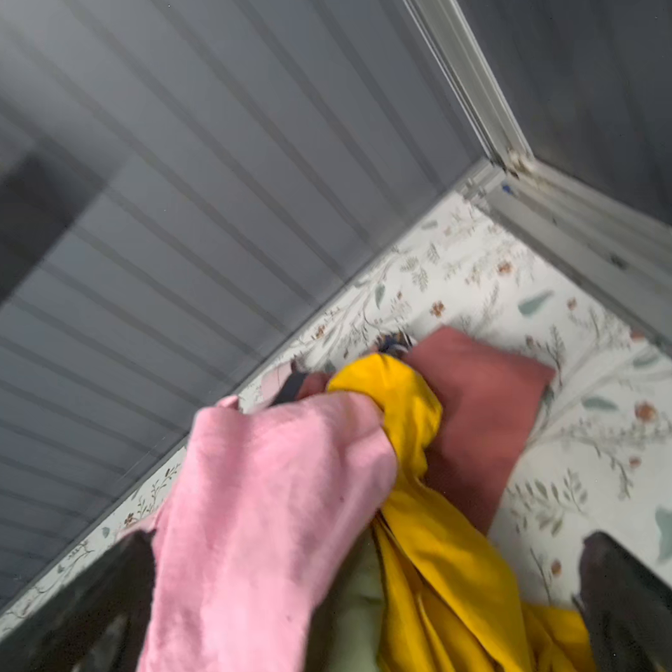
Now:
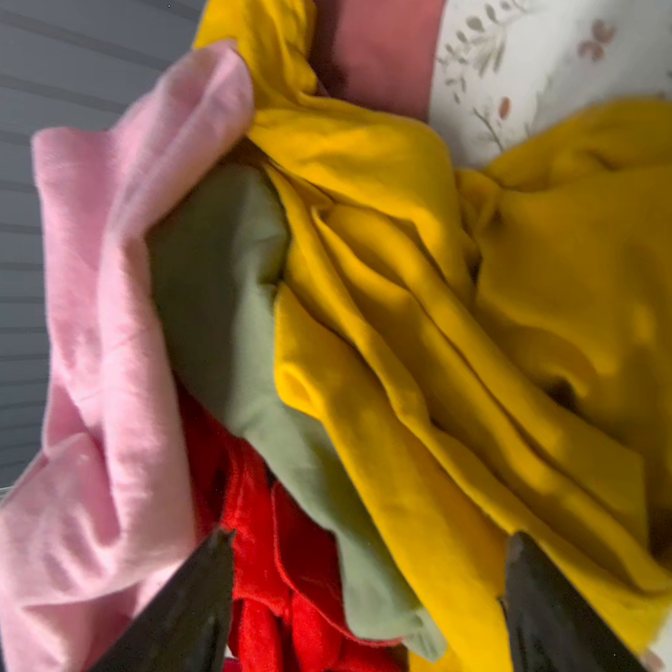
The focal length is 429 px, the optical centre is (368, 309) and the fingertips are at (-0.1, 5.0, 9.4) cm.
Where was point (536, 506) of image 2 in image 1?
out of view
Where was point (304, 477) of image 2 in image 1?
out of view
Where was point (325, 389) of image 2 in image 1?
out of view
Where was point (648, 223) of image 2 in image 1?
out of view
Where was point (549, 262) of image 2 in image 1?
out of view
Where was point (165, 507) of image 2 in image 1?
out of view
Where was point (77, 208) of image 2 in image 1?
[216, 484]
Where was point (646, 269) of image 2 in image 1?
out of view
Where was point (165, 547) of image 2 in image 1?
out of view
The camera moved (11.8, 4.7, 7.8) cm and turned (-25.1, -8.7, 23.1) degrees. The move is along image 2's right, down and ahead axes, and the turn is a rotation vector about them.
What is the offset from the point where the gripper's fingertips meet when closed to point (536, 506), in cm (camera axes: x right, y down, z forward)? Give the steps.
Same point in image 1: out of view, so can't triangulate
Depth ≈ 11.2 cm
Right of the camera ≈ 4.4 cm
Down from the camera ≈ 4.8 cm
Offset = (right, down, depth) − fingertips = (4.4, 4.8, 11.2) − (-0.1, 5.0, 9.4) = (4.5, -0.2, 1.8) cm
Between the fingers? no
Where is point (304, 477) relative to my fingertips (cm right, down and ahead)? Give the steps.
Same point in image 1: out of view, so can't triangulate
Depth ≈ 14.5 cm
Right of the camera ≈ -2.2 cm
Down from the camera ≈ 5.3 cm
Offset = (right, down, depth) − fingertips = (-2.2, 5.3, 14.5) − (-0.1, 5.0, 9.4) = (-2.1, 0.3, 5.1) cm
Between the fingers? no
